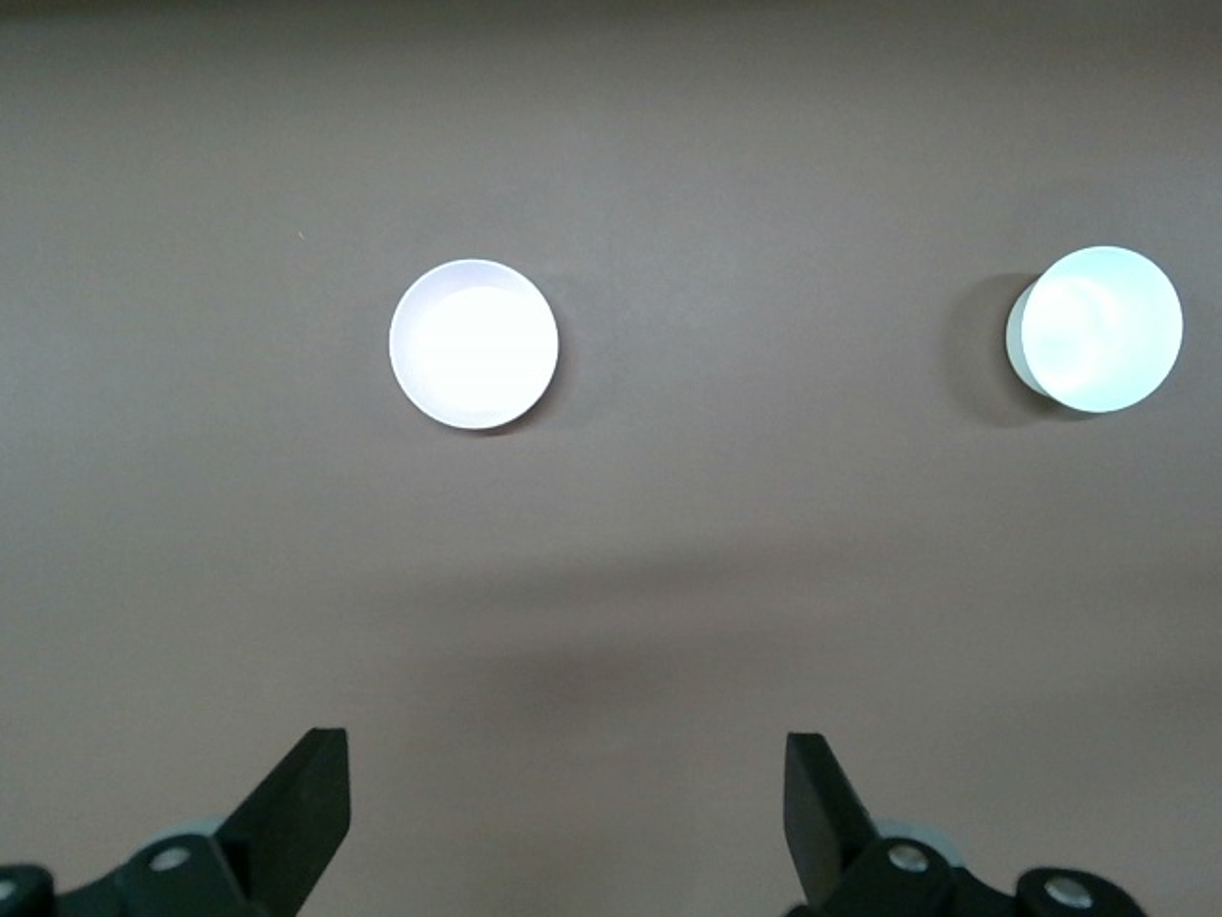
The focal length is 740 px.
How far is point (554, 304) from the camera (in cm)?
56.1
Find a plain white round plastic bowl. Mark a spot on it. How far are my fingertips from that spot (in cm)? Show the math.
Where the fingertips would meet: pixel (570, 746), depth ≈ 16.4 cm
Plain white round plastic bowl: pixel (472, 325), depth ≈ 55.7 cm
Ahead = object depth - fingertip depth = 55.7 - 16.4 = 39.3 cm
Right of the fingertips ≈ -9.8 cm
Down from the fingertips ≈ -16.8 cm
Distance = √(ahead² + right² + down²) = √(39.3² + (-9.8)² + (-16.8)²) = 43.8 cm
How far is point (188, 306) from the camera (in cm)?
55.7
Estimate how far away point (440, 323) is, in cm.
55.6
